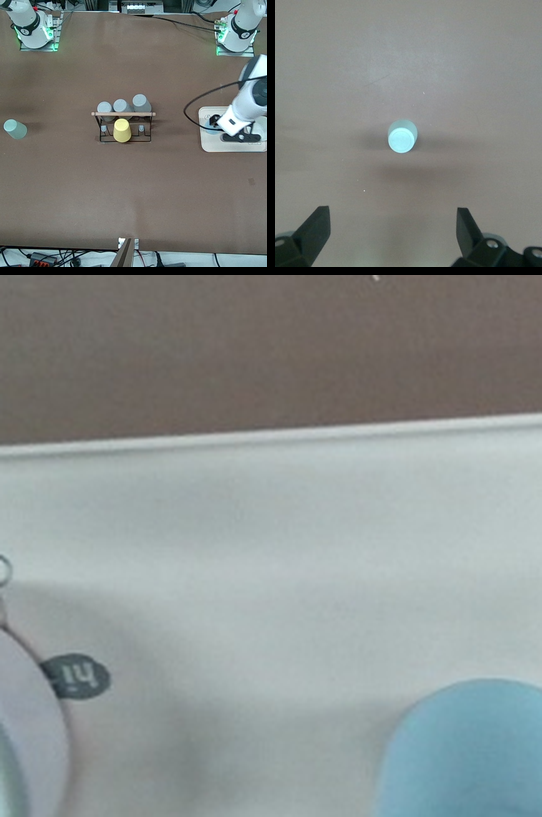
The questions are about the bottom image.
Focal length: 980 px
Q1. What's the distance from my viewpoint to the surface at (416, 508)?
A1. around 0.299 meters

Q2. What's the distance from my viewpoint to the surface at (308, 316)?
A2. around 0.298 meters

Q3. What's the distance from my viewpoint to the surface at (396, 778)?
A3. around 0.273 meters

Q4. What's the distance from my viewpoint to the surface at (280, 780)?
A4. around 0.331 meters

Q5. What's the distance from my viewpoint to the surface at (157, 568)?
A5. around 0.327 meters

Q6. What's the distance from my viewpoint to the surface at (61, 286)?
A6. around 0.318 meters

